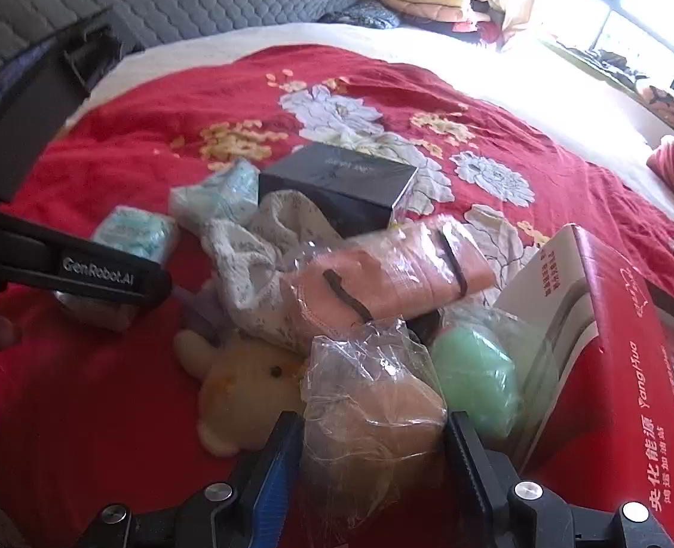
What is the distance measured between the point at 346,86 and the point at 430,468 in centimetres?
53.2

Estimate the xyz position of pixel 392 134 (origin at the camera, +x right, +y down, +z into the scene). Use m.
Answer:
(0.059, -0.160, 0.396)

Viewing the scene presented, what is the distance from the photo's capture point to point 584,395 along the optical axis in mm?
98

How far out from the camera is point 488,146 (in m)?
0.462

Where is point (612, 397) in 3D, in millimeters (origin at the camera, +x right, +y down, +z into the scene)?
(89, 38, 90)

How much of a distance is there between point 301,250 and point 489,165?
1.100ft

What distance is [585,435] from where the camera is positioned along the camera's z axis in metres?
0.088

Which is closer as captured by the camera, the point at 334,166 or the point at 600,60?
the point at 334,166

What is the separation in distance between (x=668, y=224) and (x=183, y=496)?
76.7cm

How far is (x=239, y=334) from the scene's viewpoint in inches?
5.94

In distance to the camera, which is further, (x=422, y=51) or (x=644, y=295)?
(x=422, y=51)

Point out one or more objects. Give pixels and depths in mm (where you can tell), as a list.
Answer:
- window (642,18)
- clear plastic wrap (361,370)
- pale sheet (534,66): 2140 mm

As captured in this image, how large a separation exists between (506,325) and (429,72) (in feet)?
1.915

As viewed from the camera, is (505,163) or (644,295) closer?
(644,295)

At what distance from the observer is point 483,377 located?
0.396ft

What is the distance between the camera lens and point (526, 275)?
0.592ft

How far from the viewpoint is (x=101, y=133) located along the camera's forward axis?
0.325 metres

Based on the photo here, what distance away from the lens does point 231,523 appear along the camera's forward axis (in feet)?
0.213
